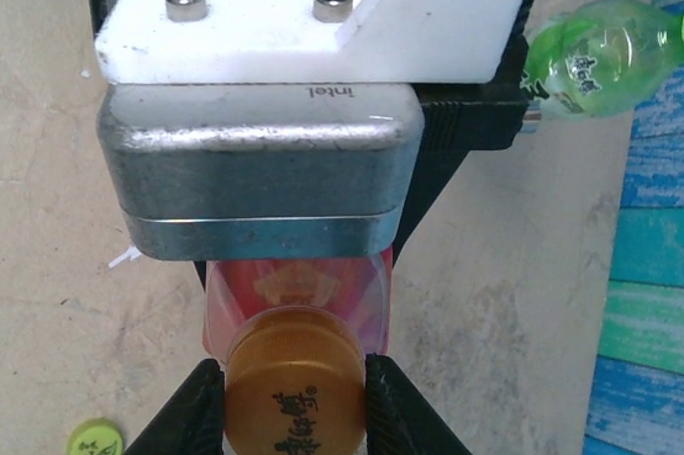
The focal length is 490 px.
Which object has less sideways clearance from the picture's left border, the orange cap at <295, 374> or the yellow-green cap at <95, 445>? the yellow-green cap
Would 'it's to the right of the orange cap at <295, 374>' be a correct hint for locating the yellow-green cap at <95, 445> in this photo? no
Towing the orange cap at <295, 374> and the yellow-green cap at <95, 445> away from the lens together, is the yellow-green cap at <95, 445> the trailing one? no
Suppose a depth-based mist overlay is applied to the picture. Which of the yellow-green cap at <95, 445> or the orange cap at <295, 374> would be hidden less by the mist? the orange cap
